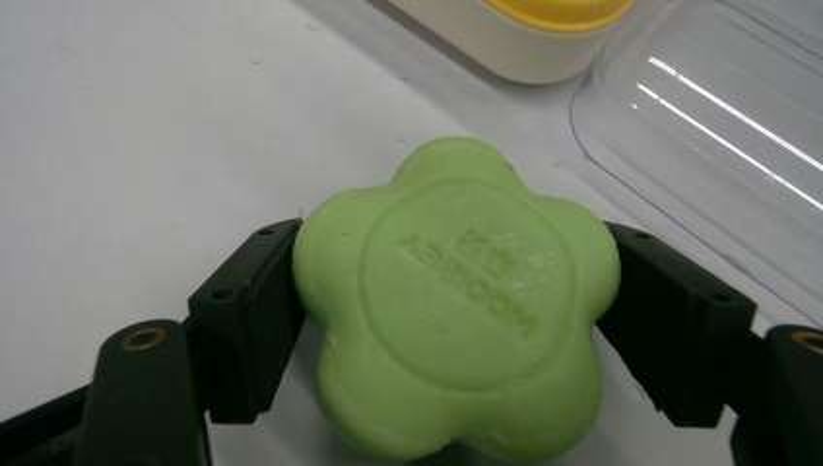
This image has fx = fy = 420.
Regarding the picture, is the lid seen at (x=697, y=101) down or up from the green flower-shaped soap bar?
Answer:
Up
The lid is where the green flower-shaped soap bar has to end up. Which way does it move, left or right?
Answer:
Right
If someone dragged the lid to the green flower-shaped soap bar, would that drag bring the object closer to the camera or farther from it?
Answer:
Closer
